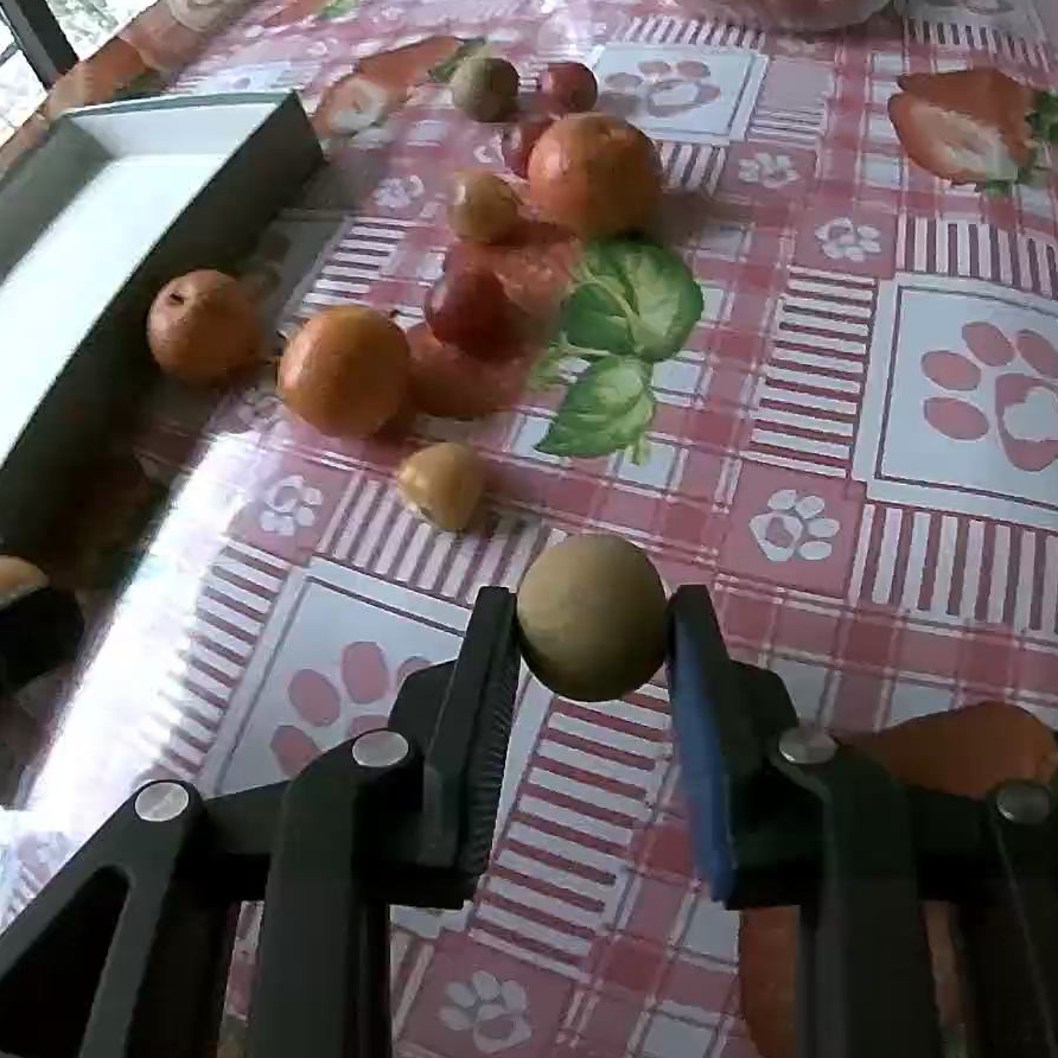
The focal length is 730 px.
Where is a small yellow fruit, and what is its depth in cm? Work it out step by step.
Pixel: (441, 485)
Edges: (415, 452), (479, 516)
Size in the image = sqrt((479 - 415)**2 + (516 - 452)**2) = 91 px
True size ~ 2.1 cm
Distance = focal length * true size / size in the image = 730 * 2.1 / 91 = 16.8 cm
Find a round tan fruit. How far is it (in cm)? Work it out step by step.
Pixel: (593, 617)
Edges: (591, 533), (591, 702)
Size in the image = 702 - 533 = 169 px
True size ~ 2.7 cm
Distance = focal length * true size / size in the image = 730 * 2.7 / 169 = 11.7 cm
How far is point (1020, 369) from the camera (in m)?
0.169
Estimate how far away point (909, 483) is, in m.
0.160
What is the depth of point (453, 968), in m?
0.119
